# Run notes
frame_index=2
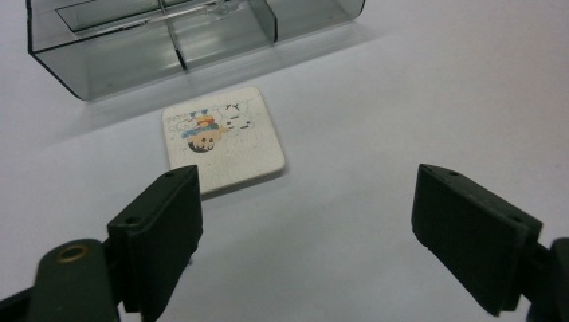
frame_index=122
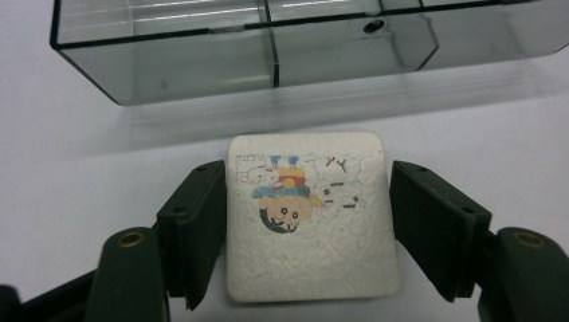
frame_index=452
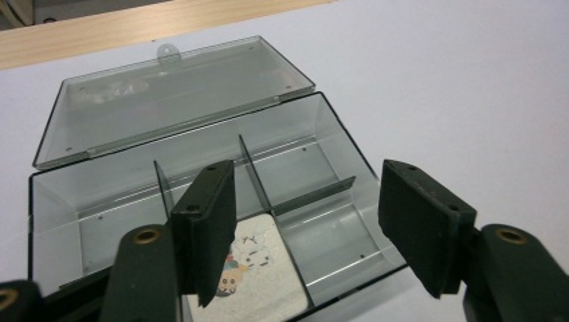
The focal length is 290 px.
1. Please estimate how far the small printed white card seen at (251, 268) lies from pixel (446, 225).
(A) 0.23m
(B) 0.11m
(B) 0.11m
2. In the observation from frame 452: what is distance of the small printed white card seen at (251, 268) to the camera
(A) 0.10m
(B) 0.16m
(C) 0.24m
(B) 0.16m
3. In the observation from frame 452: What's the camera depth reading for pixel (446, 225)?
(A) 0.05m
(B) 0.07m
(B) 0.07m
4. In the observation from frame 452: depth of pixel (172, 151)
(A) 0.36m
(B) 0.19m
(B) 0.19m
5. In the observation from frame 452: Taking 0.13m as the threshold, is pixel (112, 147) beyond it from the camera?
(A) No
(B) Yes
(B) Yes
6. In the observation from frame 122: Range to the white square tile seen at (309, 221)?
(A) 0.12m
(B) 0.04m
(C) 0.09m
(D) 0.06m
(C) 0.09m
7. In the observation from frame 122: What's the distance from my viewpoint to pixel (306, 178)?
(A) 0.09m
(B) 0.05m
(A) 0.09m
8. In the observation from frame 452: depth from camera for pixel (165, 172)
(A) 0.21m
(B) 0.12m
(A) 0.21m
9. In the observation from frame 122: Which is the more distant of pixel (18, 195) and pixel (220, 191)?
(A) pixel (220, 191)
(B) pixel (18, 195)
(B) pixel (18, 195)
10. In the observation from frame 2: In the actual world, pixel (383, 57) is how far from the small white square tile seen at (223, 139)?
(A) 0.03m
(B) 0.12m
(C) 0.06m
(B) 0.12m
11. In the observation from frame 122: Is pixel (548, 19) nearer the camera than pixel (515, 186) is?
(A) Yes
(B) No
(A) Yes
